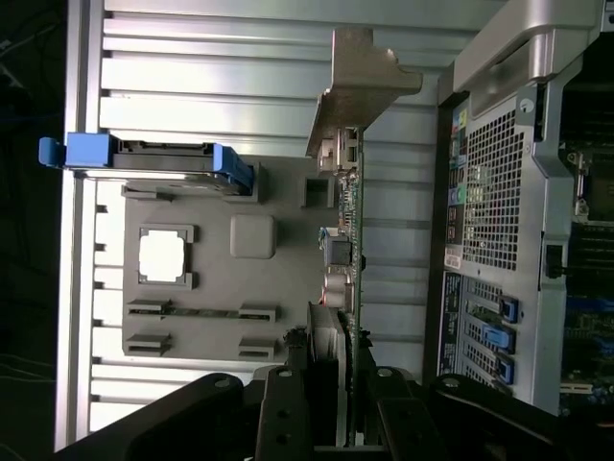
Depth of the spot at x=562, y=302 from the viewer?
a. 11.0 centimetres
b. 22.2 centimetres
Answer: b. 22.2 centimetres
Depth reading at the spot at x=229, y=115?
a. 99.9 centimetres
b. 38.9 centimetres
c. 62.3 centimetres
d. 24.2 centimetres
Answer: b. 38.9 centimetres
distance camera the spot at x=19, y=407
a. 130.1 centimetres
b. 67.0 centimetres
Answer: a. 130.1 centimetres
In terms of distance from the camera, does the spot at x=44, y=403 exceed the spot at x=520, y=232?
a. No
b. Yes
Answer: b. Yes
